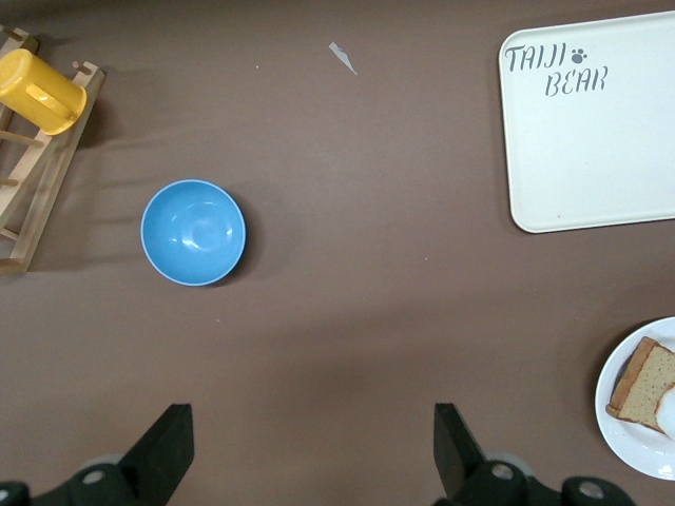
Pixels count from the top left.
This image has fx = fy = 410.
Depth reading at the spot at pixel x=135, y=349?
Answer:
Seen from the camera, the spot at pixel x=135, y=349 lies at a depth of 22.9 inches.
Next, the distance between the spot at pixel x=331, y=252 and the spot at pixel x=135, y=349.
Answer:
Taking depth into account, the spot at pixel x=331, y=252 and the spot at pixel x=135, y=349 are 12.4 inches apart.
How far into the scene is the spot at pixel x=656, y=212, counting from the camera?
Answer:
In this image, the depth of the spot at pixel x=656, y=212 is roughly 21.4 inches.
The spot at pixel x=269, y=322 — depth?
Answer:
Along the camera's viewing axis, the spot at pixel x=269, y=322 is 22.5 inches out.
